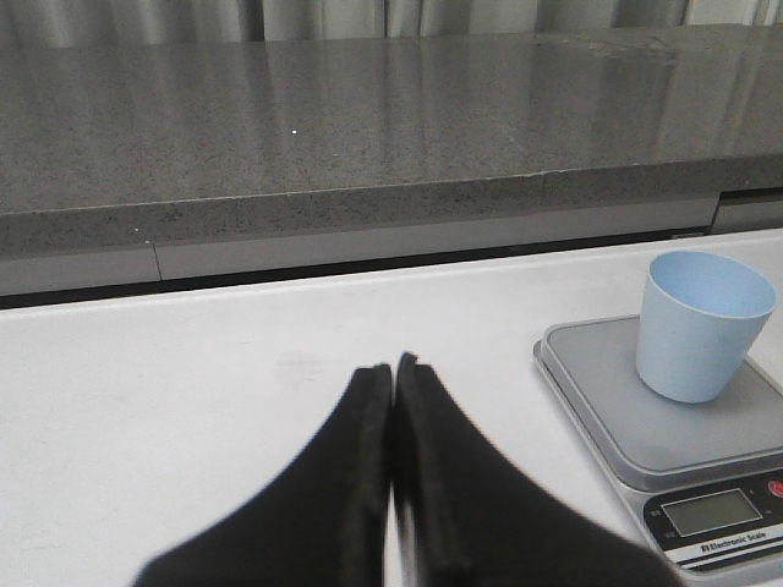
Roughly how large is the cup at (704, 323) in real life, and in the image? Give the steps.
True size: about 10.0 cm
Edge pixels: (689, 403), (718, 254)
Apparent size = sqrt((718 - 689)^2 + (403 - 254)^2) = 152 px
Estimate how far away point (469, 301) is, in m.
0.568
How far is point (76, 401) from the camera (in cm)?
45.9
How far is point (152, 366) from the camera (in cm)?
49.2
